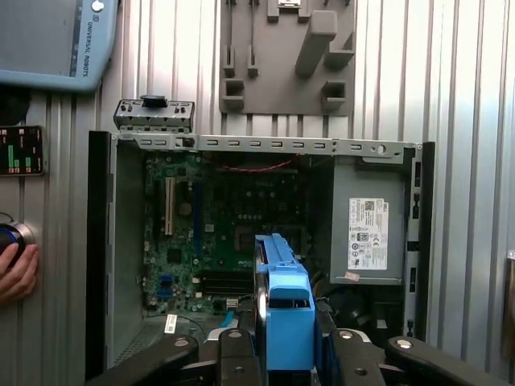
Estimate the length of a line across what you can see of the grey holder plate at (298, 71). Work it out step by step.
Real size ≈ 19.6 cm
Opposite edges: (220, 55), (353, 58)
Size in pixels = √((353 − 220)² + (58 − 55)²) = 133 px
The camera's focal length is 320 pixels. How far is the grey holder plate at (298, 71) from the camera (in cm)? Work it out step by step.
Depth = focal length × real size ÷ size in pixels = 320 × 19.6 ÷ 133 = 47.2 cm
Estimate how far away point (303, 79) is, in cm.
49.0
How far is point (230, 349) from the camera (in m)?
0.104
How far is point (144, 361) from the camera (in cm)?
9.4
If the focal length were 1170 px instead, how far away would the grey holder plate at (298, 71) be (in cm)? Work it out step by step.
Depth = focal length × real size ÷ size in pixels = 1170 × 19.6 ÷ 133 = 172.4 cm
